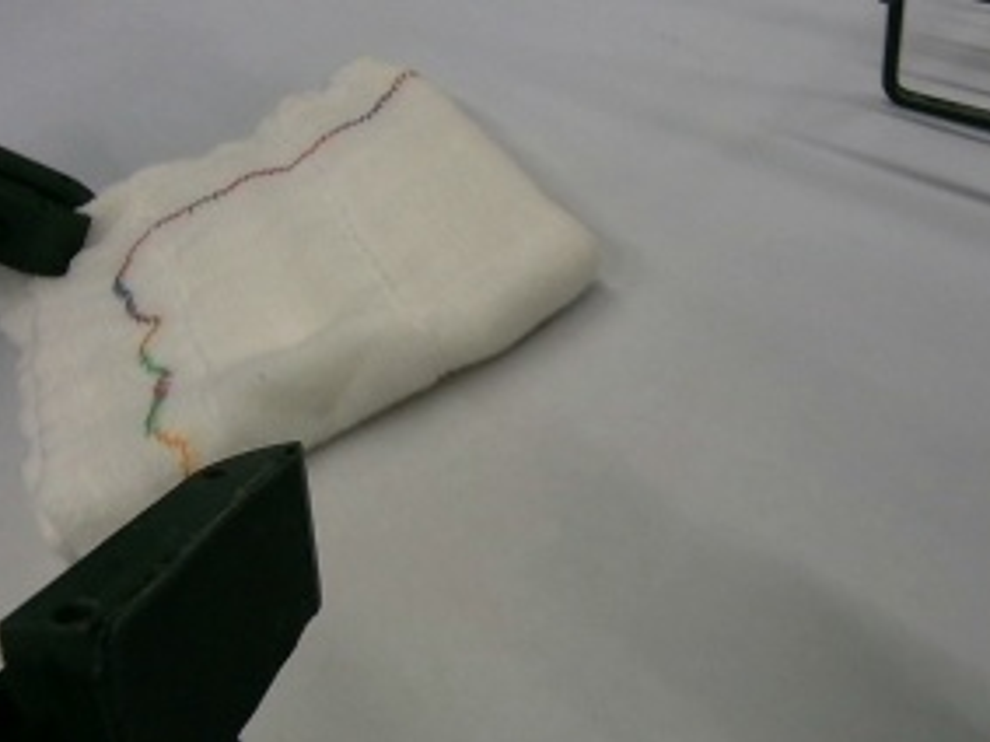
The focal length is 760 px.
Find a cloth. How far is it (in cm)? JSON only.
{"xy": [309, 267], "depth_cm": 19.0}
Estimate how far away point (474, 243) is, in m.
0.187
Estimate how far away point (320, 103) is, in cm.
23.7
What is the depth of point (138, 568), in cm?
6.5
